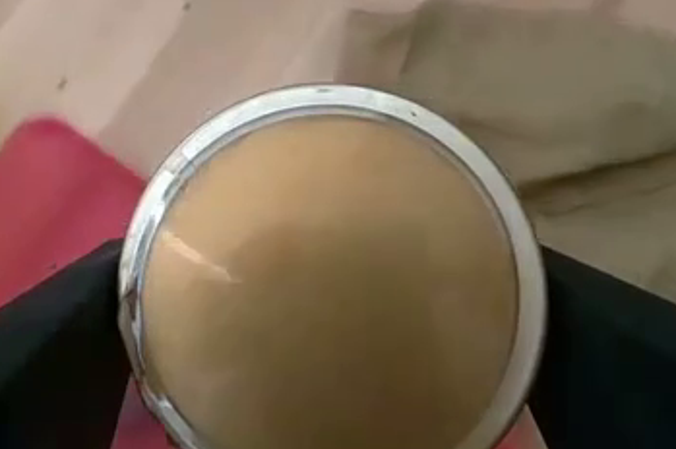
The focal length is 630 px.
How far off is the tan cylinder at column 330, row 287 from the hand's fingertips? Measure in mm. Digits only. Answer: 26
